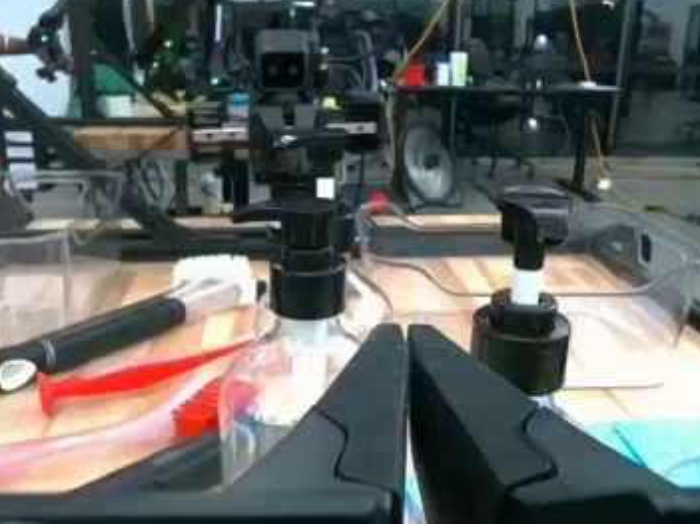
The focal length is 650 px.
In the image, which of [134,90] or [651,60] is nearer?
[134,90]

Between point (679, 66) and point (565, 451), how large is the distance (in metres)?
5.11

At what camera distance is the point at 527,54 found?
13.769 ft

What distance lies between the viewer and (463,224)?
843mm

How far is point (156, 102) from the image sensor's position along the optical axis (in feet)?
6.07

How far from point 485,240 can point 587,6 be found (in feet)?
13.01

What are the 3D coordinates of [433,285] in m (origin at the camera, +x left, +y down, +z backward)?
(-0.089, 0.025, -0.689)

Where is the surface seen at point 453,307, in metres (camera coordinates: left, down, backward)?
(-0.103, 0.045, -0.640)

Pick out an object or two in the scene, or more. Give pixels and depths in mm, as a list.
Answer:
- blue sponge (681,449): 398 mm

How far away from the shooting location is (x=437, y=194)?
3.96 metres

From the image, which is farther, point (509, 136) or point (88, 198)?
point (509, 136)

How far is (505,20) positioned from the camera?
411.2 cm

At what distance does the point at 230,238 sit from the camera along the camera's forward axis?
776mm

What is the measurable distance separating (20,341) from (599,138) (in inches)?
180.21

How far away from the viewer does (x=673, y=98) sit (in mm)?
4506

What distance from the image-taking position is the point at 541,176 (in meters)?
4.44

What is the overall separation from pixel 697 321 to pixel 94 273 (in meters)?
0.57

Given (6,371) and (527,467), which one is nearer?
(527,467)
